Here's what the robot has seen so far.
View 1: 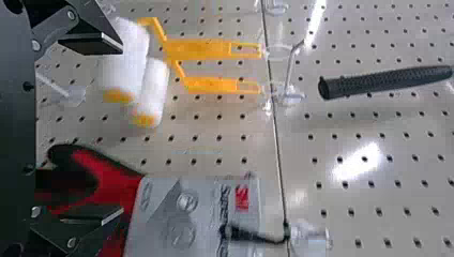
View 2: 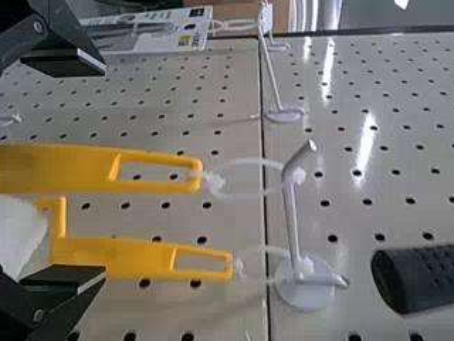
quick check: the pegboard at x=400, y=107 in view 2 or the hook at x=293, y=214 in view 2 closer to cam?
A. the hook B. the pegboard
A
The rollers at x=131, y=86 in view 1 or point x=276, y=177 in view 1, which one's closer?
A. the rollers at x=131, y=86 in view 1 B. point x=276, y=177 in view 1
A
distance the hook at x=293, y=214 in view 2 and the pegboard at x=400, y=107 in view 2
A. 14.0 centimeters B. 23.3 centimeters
B
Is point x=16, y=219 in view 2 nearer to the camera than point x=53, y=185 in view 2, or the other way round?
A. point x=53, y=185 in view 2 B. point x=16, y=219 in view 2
A
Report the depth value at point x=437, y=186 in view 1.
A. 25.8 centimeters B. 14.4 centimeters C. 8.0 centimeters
A
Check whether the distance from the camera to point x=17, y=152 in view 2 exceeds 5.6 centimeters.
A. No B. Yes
B
